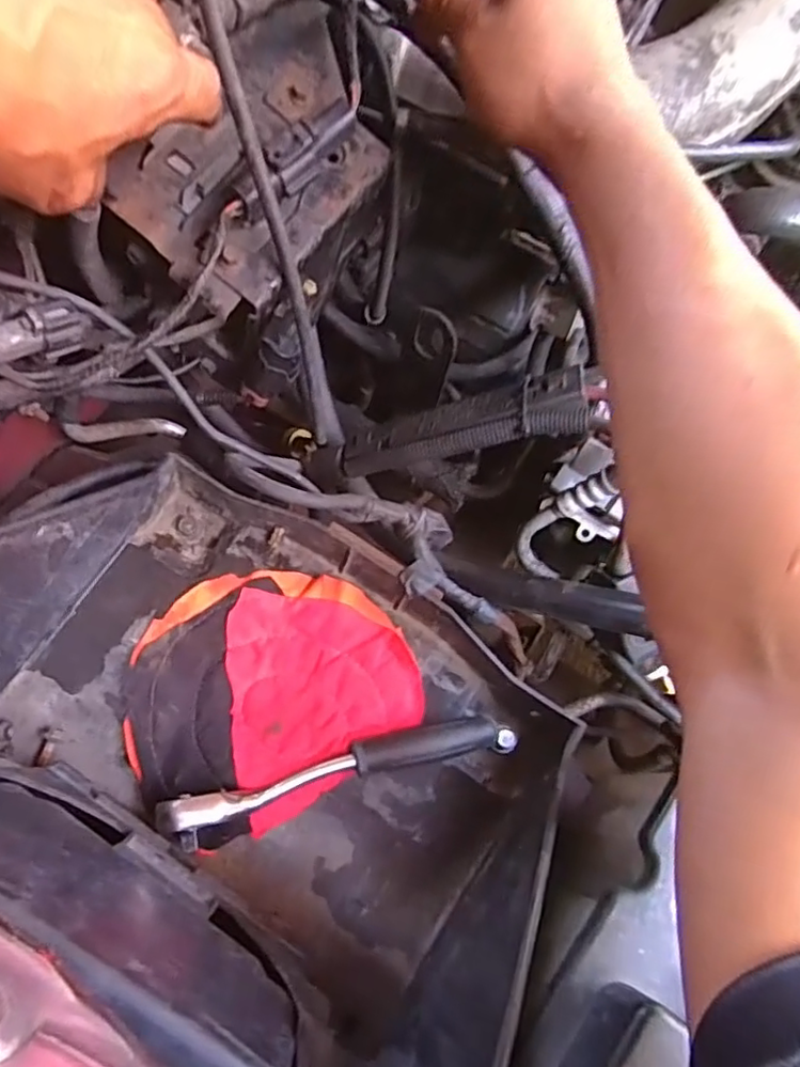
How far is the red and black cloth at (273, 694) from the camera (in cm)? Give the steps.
Edges: (141, 800), (386, 614)
True size parallel to the image plane ≈ 19.1 cm
Size in the image = sqrt((386 - 141)^2 + (800 - 614)^2) = 308 px
Focal length ≈ 660 px
Distance from the camera = focal length * true size / size in the image = 660 * 19.1 / 308 = 40.9 cm
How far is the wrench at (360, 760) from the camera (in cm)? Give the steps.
Edges: (160, 832), (505, 725)
True size parallel to the image plane ≈ 21.2 cm
Size in the image = sqrt((505 - 160)^2 + (832 - 725)^2) = 361 px
Distance from the camera = focal length * true size / size in the image = 660 * 21.2 / 361 = 38.8 cm
